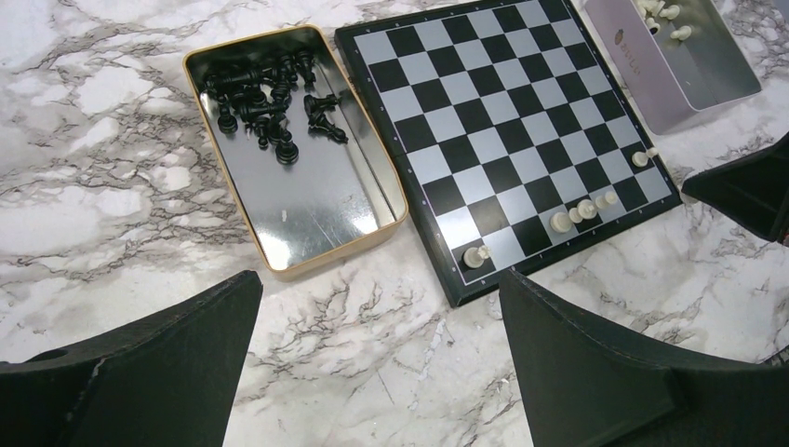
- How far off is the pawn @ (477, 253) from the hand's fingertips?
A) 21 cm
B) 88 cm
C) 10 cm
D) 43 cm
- A
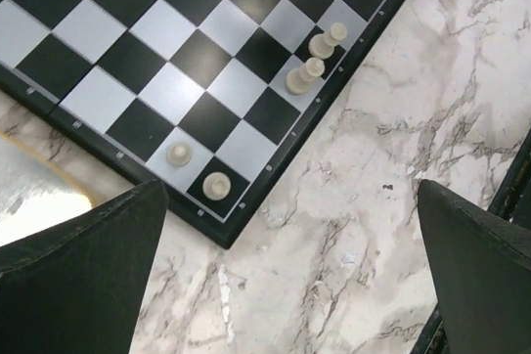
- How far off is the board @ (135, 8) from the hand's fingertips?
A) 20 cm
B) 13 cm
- A
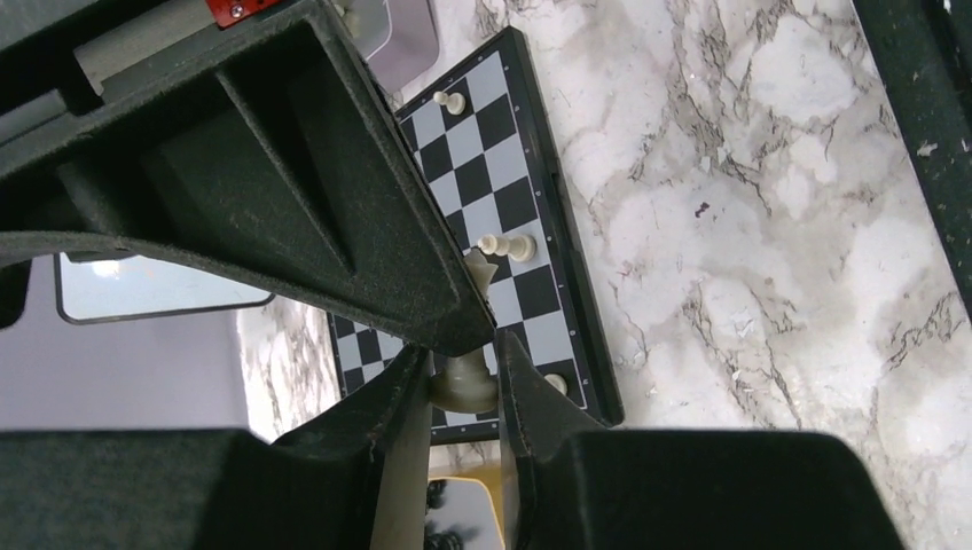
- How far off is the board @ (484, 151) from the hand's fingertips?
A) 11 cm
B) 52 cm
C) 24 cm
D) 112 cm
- C
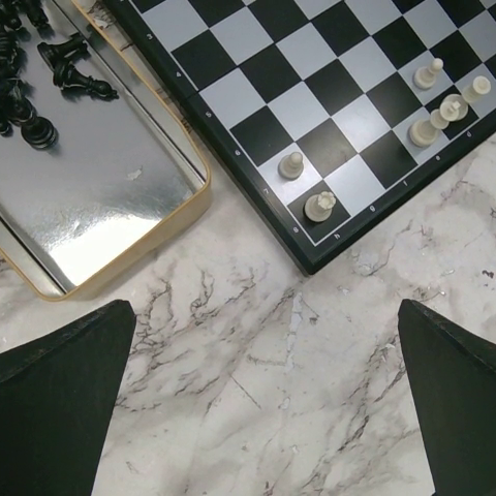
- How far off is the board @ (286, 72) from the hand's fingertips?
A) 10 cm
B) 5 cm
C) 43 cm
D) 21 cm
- D
